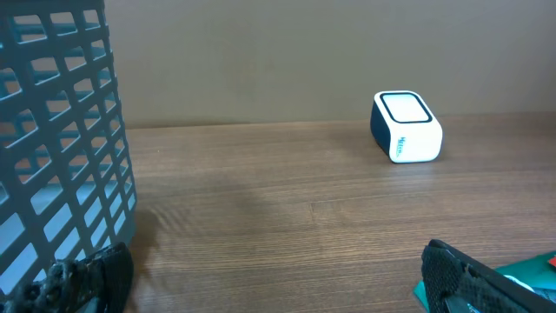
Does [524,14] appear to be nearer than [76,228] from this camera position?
No

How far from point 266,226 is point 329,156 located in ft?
0.667

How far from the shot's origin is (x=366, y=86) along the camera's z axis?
60.9 centimetres

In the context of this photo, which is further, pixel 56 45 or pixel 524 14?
pixel 524 14

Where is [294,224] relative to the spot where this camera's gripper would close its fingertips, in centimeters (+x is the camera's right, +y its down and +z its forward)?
(1.9, 5.0, 25.7)

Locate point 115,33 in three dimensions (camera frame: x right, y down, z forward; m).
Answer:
(-0.310, -0.233, 0.525)

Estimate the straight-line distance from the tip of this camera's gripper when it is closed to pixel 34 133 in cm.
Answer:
16.8

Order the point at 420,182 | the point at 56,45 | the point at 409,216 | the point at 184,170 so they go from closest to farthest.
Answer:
the point at 56,45, the point at 409,216, the point at 420,182, the point at 184,170

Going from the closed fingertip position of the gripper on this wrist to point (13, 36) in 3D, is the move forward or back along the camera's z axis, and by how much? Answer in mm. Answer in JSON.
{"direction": "forward", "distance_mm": 61}

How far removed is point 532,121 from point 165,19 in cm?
80.1

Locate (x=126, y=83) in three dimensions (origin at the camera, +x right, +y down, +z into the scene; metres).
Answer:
(-0.315, -0.150, 0.574)

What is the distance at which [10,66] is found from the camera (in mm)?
150

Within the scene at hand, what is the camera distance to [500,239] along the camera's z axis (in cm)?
32.4

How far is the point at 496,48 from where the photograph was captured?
1.918 ft

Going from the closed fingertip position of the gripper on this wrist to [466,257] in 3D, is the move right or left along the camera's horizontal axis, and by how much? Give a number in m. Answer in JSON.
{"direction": "right", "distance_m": 0.054}

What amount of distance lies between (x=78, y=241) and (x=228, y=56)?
0.441 m

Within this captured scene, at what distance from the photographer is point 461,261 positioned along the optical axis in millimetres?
76

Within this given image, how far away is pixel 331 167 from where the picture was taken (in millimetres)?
465

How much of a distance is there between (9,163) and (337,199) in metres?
0.337

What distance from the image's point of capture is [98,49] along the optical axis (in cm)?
24.7

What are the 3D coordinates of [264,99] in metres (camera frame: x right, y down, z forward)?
(-0.033, -0.124, 0.609)

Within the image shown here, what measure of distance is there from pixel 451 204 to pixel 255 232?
266mm

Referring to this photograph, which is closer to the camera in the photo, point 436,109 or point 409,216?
point 409,216

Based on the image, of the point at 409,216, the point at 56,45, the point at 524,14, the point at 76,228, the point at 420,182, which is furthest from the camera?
the point at 524,14

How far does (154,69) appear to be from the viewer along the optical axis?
0.563m

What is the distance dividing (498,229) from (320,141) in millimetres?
305

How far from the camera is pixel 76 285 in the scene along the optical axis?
70 millimetres
